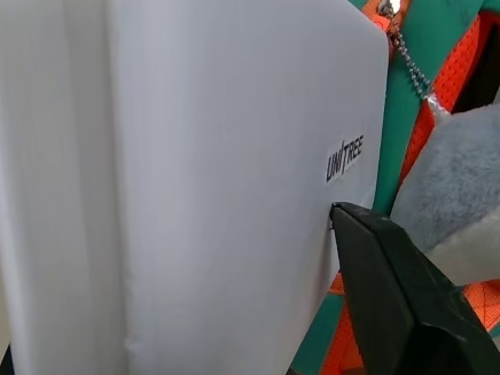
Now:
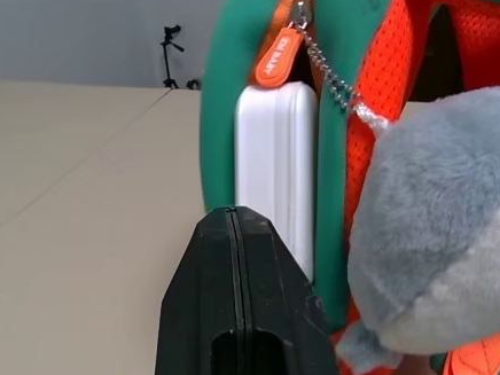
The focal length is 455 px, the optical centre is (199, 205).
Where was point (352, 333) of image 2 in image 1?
hidden
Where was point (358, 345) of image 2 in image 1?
hidden
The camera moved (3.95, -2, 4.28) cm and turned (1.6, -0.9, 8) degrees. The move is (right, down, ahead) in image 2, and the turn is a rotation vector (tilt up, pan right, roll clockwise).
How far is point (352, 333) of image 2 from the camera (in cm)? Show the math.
Same point in image 1: hidden, so can't triangulate
Estimated depth ≈ 17.8 cm
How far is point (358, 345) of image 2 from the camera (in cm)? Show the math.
Same point in image 1: hidden, so can't triangulate
Estimated depth ≈ 17.5 cm
